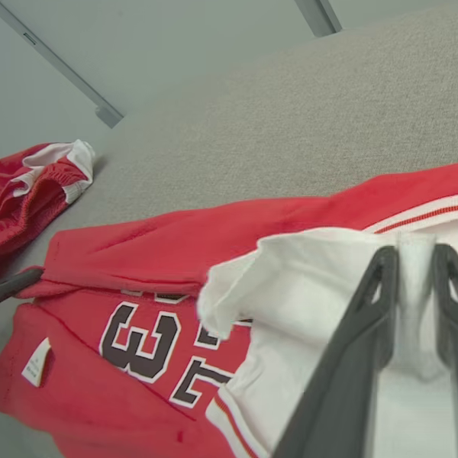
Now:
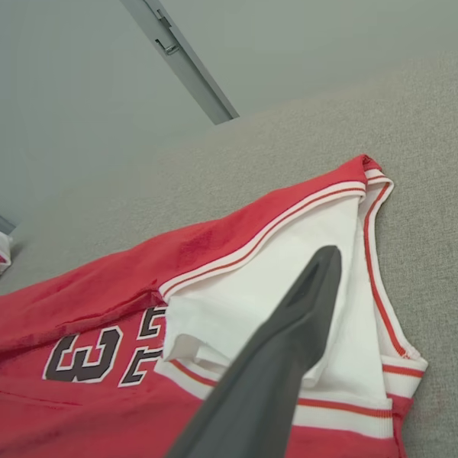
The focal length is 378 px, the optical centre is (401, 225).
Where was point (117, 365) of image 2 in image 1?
[171, 369]
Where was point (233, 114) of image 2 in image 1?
[333, 19]
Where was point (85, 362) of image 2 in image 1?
[140, 349]
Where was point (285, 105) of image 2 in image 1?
[401, 24]
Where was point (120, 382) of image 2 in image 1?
[172, 395]
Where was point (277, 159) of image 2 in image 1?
[388, 112]
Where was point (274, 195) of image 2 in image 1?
[384, 184]
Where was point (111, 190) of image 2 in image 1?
[193, 112]
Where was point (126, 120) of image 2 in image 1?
[221, 18]
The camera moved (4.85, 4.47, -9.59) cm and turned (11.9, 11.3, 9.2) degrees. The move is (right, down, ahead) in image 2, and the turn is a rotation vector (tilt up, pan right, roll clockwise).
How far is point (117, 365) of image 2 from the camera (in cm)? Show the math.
In image 1: (171, 369)
Lens distortion: too large to triangulate
Depth: about 25.2 cm
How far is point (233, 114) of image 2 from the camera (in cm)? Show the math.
In image 1: (333, 19)
Lens distortion: small
With the camera's turn undone = (333, 19) rotated by (-11.9, -11.3, -9.2) degrees = (236, 121)
Disparity in y = 121 - 114 = 7 px, too small to triangulate
Depth: about 85.0 cm
